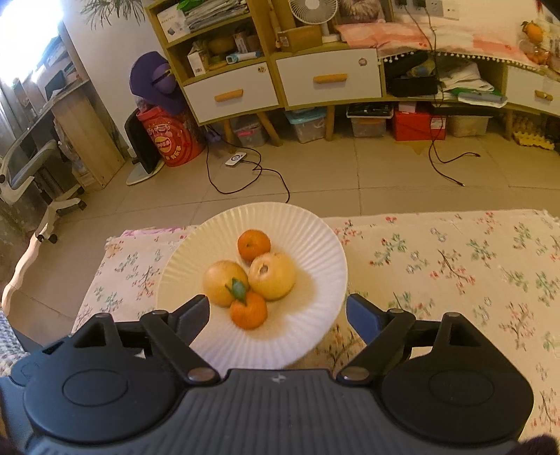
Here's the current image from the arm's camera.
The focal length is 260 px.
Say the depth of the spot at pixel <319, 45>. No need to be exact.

The depth is 0.73 meters.

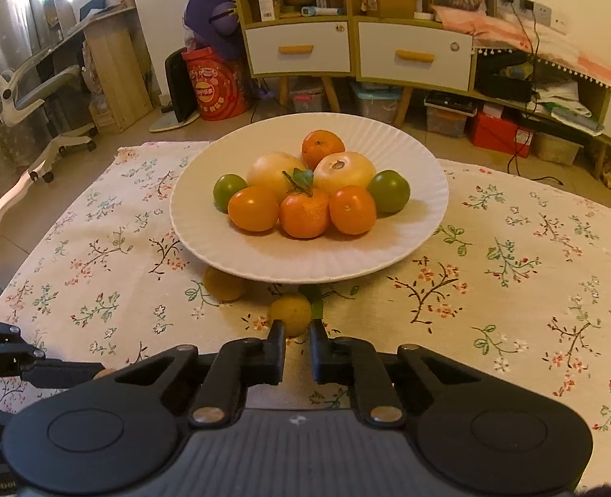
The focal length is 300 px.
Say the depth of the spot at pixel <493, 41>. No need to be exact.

The depth is 0.61 meters.

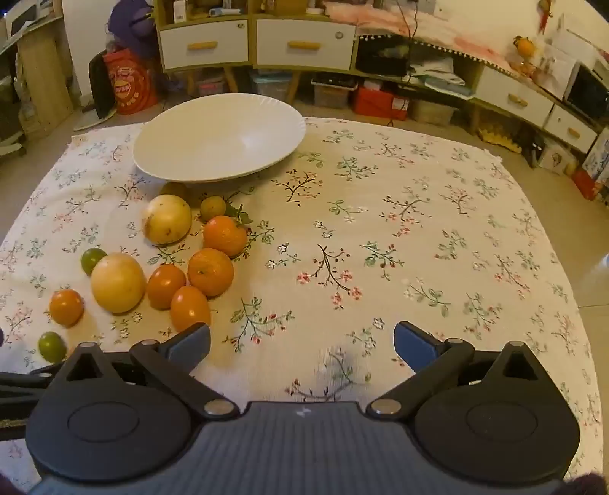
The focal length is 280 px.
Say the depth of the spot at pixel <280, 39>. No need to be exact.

The depth is 0.81 meters.

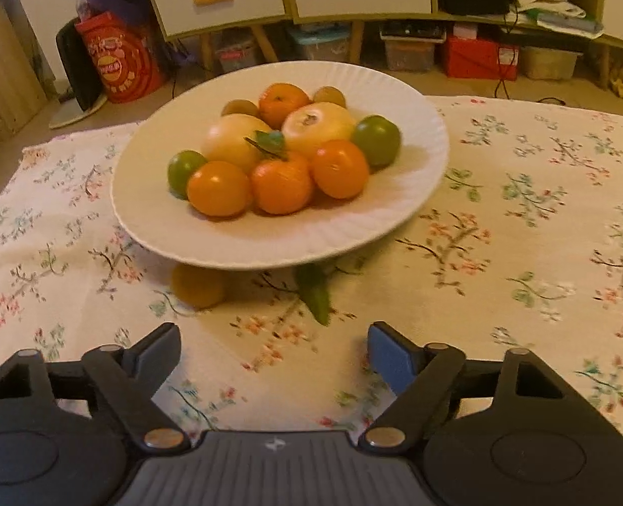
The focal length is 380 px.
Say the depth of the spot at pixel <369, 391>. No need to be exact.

The depth is 0.16 meters.

